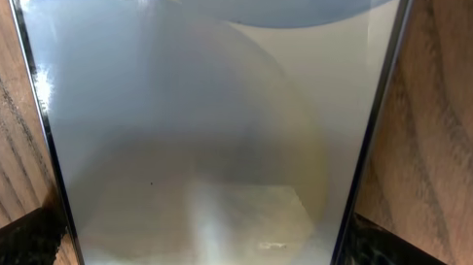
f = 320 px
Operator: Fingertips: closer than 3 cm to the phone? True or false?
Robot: False
